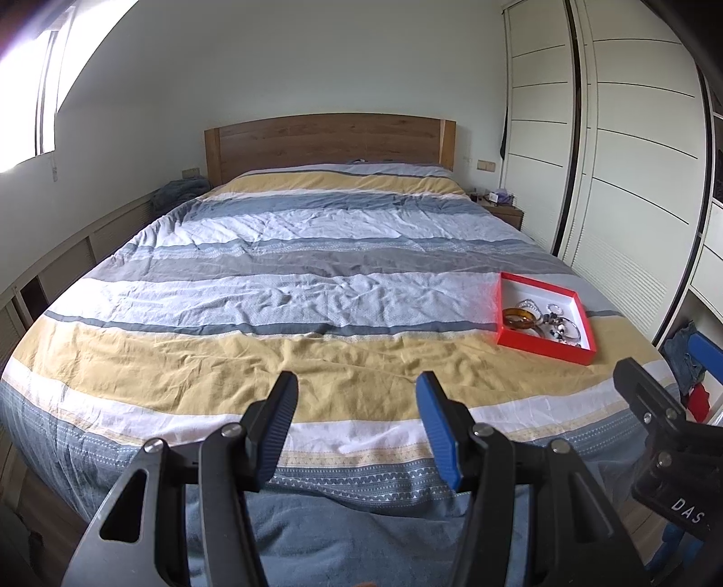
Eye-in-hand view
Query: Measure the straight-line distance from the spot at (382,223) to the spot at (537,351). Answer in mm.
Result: Just about 712 millimeters.
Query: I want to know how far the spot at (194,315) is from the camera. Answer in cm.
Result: Somewhere near 48.2 centimeters.
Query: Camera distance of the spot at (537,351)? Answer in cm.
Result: The camera is 41.1 centimeters from the spot at (537,351).
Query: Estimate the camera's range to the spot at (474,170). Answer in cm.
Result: That's 194.1 centimeters.
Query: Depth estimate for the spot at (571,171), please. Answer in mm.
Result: Maybe 1169 millimeters.
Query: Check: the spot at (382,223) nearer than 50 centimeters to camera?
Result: Nope.
